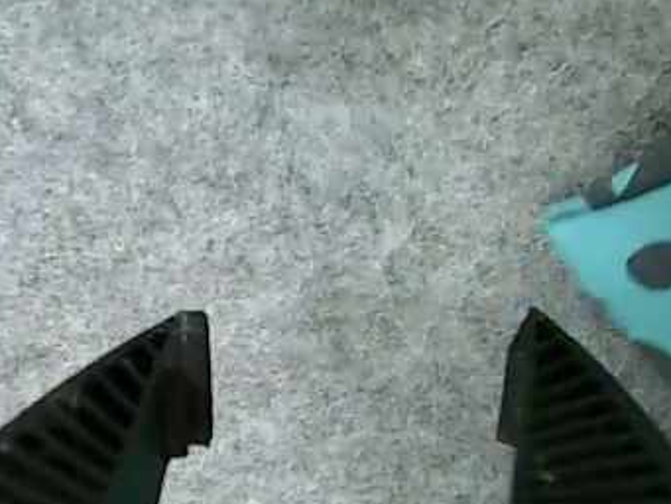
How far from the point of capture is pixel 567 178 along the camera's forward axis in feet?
0.566

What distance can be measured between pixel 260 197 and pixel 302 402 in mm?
46

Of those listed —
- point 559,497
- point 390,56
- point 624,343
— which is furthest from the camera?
point 624,343

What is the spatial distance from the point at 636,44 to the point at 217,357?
0.321 ft

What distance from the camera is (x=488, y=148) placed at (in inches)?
6.62

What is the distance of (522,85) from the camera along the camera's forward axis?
0.164 meters

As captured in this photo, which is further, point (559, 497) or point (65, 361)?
point (65, 361)

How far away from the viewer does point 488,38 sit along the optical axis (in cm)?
16.0

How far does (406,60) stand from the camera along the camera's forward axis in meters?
0.160

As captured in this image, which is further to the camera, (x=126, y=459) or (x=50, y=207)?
(x=50, y=207)

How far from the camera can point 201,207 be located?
0.167 meters

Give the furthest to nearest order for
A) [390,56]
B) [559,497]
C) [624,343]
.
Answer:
[624,343] → [390,56] → [559,497]

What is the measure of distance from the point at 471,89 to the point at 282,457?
0.086 metres

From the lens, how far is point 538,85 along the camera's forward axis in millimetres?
164

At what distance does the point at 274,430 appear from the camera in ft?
0.622

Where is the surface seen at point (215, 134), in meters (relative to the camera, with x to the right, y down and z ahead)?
(-0.022, -0.021, 0.162)

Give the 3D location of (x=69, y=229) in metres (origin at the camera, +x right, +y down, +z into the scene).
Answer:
(-0.051, -0.004, 0.167)

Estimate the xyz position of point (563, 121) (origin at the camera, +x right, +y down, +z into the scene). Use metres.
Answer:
(0.041, -0.024, 0.168)

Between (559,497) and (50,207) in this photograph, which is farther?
(50,207)

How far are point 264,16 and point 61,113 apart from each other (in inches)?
1.60

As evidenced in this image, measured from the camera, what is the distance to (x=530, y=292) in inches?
7.14

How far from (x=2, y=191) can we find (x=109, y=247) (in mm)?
22

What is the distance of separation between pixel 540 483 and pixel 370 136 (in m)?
0.082
